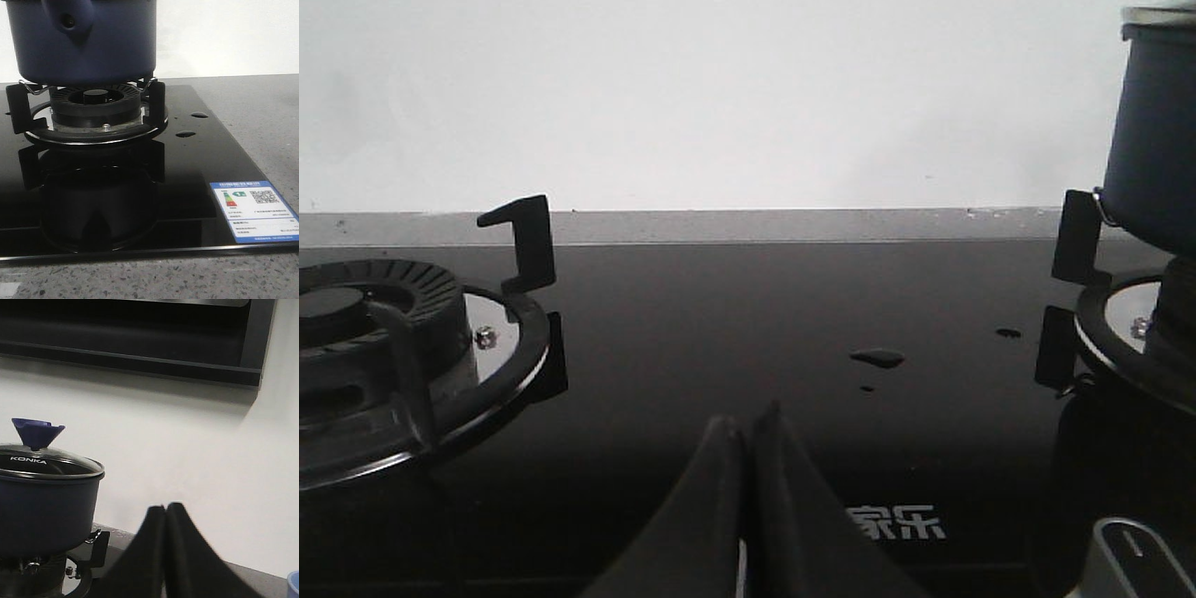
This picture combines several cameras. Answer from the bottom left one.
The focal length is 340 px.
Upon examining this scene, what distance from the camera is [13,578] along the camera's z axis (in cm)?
36.3

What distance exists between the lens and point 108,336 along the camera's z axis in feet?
2.052

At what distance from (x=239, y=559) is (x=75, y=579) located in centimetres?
29.3

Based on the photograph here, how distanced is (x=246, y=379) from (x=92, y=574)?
35.7 cm

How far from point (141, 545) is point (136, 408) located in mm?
566

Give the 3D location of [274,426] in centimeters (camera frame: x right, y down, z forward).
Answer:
(21.0, -3.7, 55.9)

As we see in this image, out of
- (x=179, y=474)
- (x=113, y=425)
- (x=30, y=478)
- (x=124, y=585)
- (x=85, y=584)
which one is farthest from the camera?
(x=113, y=425)

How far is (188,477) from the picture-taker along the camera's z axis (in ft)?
2.000

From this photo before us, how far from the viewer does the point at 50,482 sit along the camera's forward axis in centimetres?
34.7

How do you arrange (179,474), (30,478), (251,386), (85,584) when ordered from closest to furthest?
(30,478)
(85,584)
(251,386)
(179,474)

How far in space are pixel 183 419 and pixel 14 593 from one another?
1.239 feet

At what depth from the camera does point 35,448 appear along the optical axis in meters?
0.411

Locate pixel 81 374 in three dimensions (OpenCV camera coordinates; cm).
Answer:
(-13.5, -14.7, 67.2)

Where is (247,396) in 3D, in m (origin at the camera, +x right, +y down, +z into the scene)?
(0.169, -0.090, 0.572)

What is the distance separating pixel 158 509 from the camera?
4.36 inches

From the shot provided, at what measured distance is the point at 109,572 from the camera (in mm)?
69

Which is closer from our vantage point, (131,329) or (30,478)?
(30,478)

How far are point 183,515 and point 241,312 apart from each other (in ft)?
1.715

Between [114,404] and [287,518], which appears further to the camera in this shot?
[114,404]

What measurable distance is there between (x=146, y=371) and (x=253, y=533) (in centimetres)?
33.1

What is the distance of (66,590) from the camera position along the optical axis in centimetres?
40.0

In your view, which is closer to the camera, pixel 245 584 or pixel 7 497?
pixel 245 584

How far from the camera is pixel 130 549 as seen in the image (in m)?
0.080
